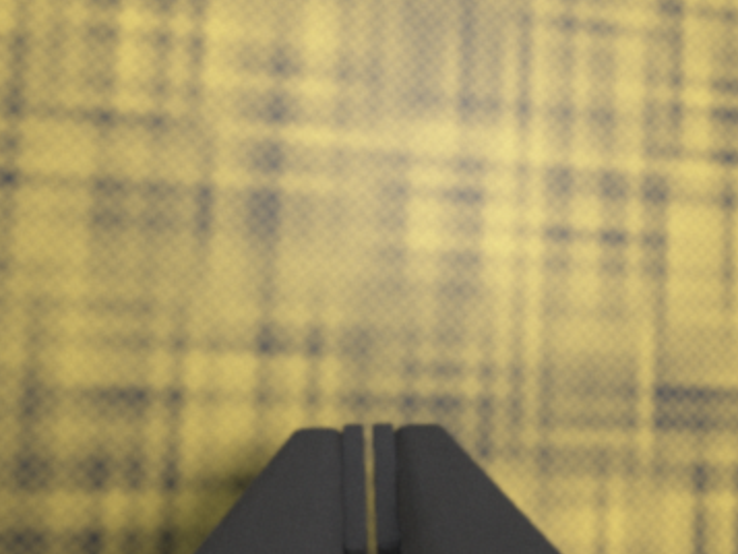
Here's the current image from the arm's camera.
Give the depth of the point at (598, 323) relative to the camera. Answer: 13.1 centimetres
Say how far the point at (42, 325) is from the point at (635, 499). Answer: 8.5 centimetres
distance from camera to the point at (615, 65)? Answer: 13.4 centimetres
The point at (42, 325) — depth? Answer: 11.5 centimetres
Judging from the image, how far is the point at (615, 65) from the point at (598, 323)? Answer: 3.8 centimetres
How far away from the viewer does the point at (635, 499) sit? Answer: 13.1 centimetres
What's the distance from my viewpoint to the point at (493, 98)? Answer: 13.0 centimetres
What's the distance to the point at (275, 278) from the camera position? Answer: 12.1 centimetres
